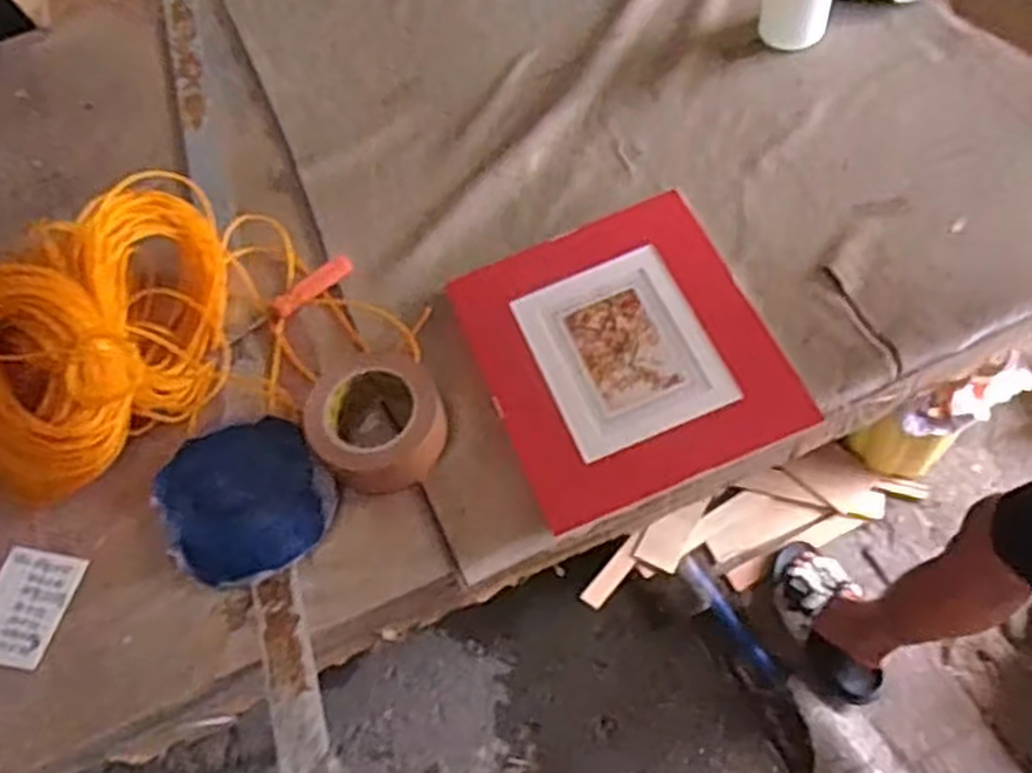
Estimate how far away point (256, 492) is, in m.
0.752
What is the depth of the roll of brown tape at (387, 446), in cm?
76.3
